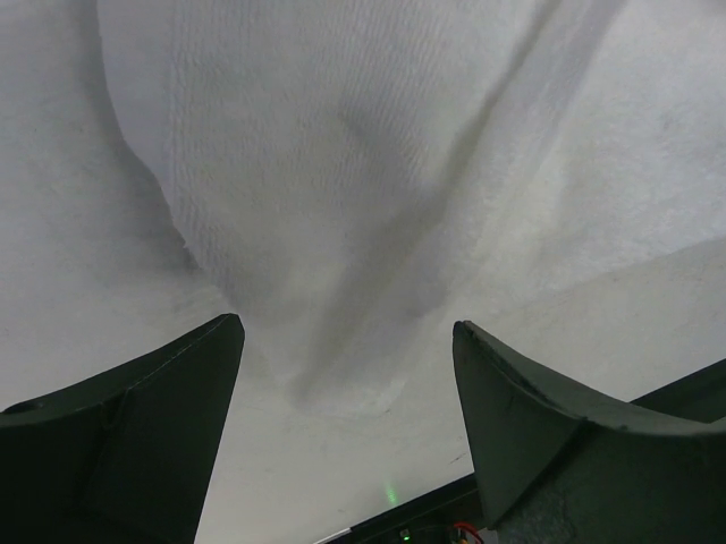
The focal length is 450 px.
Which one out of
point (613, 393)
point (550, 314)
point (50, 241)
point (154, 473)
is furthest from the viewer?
point (613, 393)

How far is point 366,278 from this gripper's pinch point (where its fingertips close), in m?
0.039

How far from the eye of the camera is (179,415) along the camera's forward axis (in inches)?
4.03

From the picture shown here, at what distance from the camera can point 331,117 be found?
0.137 metres

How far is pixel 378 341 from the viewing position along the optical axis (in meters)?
0.198

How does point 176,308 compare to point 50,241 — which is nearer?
point 50,241

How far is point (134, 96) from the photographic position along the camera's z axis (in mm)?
118

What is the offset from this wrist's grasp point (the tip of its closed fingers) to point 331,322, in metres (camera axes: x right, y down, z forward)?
(-0.007, 0.002, 0.042)

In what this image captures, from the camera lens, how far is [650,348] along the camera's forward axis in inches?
12.06

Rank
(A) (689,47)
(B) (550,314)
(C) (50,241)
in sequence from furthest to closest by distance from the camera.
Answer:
(B) (550,314) → (A) (689,47) → (C) (50,241)

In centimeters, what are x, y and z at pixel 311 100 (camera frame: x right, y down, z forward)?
(-1.5, -5.2, 13.2)

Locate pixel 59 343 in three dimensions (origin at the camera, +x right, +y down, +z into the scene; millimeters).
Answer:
(-109, 24, 160)

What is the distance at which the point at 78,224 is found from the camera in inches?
5.33

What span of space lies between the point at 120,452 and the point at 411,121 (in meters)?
0.121

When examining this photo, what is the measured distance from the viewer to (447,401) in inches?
10.53

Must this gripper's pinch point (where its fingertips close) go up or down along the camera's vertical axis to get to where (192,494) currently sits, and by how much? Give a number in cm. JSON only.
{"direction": "down", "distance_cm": 3.7}

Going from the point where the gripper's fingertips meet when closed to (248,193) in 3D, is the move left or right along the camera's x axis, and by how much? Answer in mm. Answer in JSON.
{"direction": "left", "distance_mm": 31}

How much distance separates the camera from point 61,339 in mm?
159

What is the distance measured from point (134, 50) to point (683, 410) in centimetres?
49.4

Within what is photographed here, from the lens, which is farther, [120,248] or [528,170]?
[528,170]

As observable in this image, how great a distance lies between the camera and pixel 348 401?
0.712 ft

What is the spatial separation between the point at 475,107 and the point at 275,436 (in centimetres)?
18.7

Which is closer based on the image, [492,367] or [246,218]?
[492,367]

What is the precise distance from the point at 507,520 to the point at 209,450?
78mm

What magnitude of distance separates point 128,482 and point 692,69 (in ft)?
0.733

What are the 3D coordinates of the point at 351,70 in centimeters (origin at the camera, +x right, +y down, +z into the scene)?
(-0.3, -6.1, 13.0)
